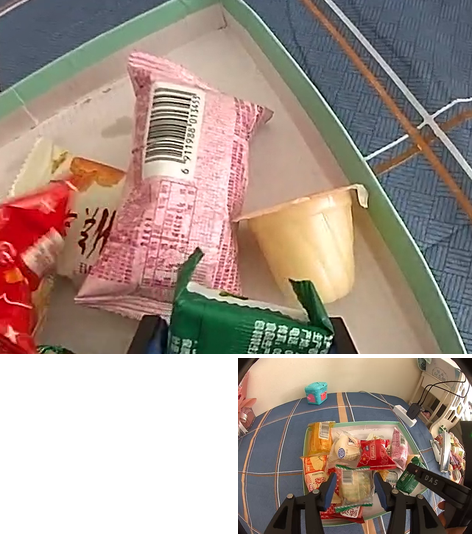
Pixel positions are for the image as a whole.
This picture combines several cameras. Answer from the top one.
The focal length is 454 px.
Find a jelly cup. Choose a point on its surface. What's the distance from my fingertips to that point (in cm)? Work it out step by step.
Where the fingertips would meet: at (238, 332), depth ≈ 12.9 cm
Jelly cup: at (312, 240), depth ≈ 14.6 cm
Ahead = object depth − fingertip depth = 14.6 − 12.9 = 1.7 cm
Right of the fingertips ≈ 2.4 cm
Down from the fingertips ≈ -2.6 cm
Total distance = √(ahead² + right² + down²) = √(1.7² + 2.4² + (-2.6)²) = 3.9 cm
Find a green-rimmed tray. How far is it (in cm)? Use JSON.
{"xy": [411, 254], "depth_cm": 14.7}
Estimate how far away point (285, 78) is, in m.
0.194
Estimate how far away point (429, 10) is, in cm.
21.6
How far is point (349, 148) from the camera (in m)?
0.166
